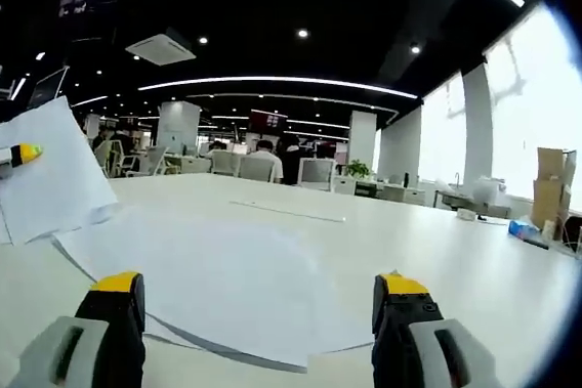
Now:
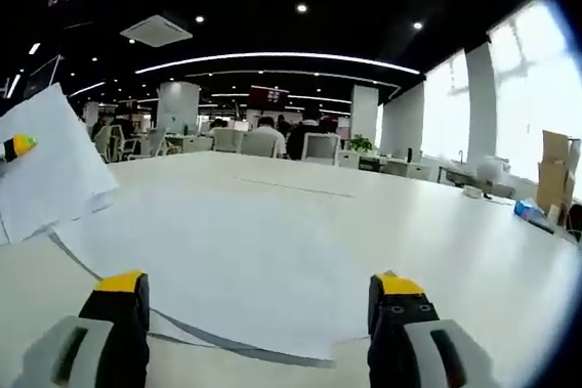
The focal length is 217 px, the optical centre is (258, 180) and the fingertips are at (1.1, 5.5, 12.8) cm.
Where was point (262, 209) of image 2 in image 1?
[257, 231]
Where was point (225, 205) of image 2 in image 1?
[222, 226]
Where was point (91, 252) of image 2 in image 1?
[91, 260]
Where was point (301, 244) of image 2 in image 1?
[292, 264]
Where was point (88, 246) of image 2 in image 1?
[88, 254]
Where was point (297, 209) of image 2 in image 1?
[290, 232]
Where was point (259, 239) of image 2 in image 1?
[253, 258]
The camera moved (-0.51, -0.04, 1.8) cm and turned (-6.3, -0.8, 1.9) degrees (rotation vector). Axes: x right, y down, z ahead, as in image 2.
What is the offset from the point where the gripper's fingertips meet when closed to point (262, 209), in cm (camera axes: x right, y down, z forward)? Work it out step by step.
In image 1: (257, 231)
Lens distortion: small
Without the rotation = (257, 231) rotated by (6.3, 0.8, -1.9) degrees = (261, 206)
Disparity in y = 206 − 209 = -3 px, too small to triangulate
Estimated depth ≈ 34.2 cm
Right of the camera = (x − centre x) × depth ÷ focal length = (262 − 258) × 34.2 ÷ 217 = 0.6 cm
Down from the camera = (y − centre y) × depth ÷ focal length = (209 − 180) × 34.2 ÷ 217 = 4.6 cm
From the fingertips = (right, down, depth) − fingertips = (0.6, 4.6, 34.2) − (1.1, 5.5, 12.8) = (-0.5, -0.9, 21.4) cm
Is that point where the fingertips would close? no
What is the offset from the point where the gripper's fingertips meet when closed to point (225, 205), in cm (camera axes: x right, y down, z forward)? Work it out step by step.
In image 1: (222, 226)
Lens distortion: small
Without the rotation = (222, 226) rotated by (6.3, 0.8, -1.9) degrees = (227, 203)
Disparity in x = 227 − 225 = 2 px, too small to triangulate
Estimated depth ≈ 34.7 cm
Right of the camera = (x − centre x) × depth ÷ focal length = (225 − 258) × 34.7 ÷ 217 = -5.3 cm
Down from the camera = (y − centre y) × depth ÷ focal length = (205 − 180) × 34.7 ÷ 217 = 4.0 cm
From the fingertips = (right, down, depth) − fingertips = (-5.3, 4.0, 34.7) − (1.1, 5.5, 12.8) = (-6.4, -1.5, 21.9) cm
Is that point where the fingertips would close? no
